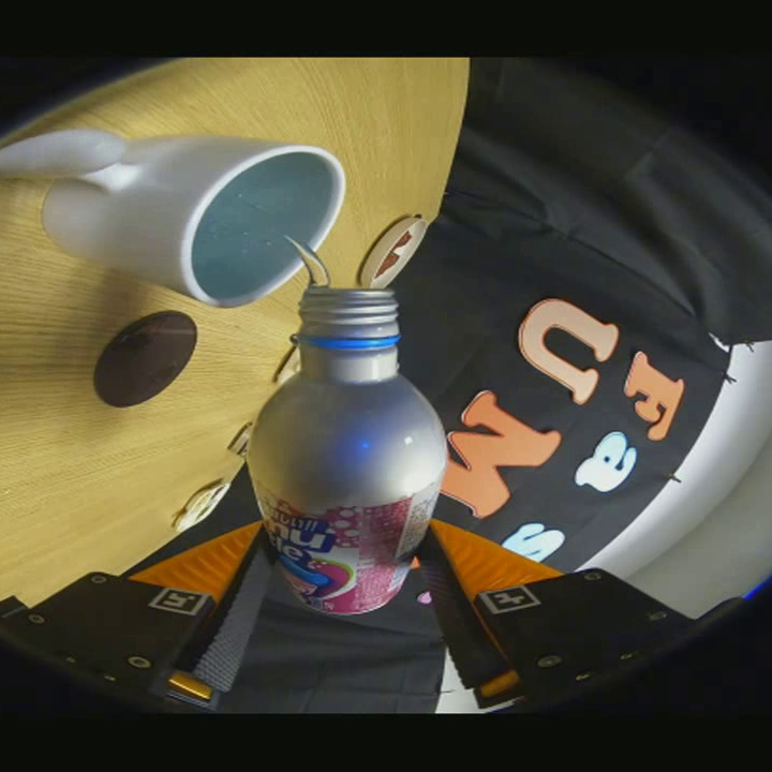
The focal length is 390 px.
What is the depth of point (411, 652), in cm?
74.3
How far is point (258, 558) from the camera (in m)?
0.122
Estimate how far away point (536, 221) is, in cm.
69.0
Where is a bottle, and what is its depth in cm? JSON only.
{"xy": [349, 438], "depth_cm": 9.5}
